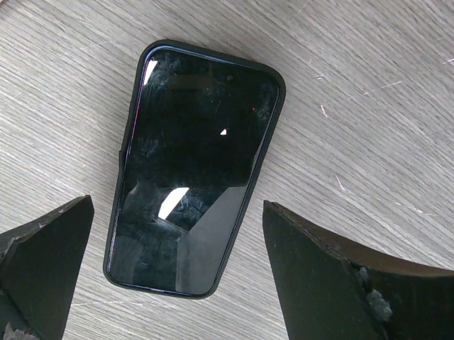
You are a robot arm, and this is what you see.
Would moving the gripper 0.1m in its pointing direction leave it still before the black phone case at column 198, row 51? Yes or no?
No.
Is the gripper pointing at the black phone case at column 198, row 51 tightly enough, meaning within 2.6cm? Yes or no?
No.
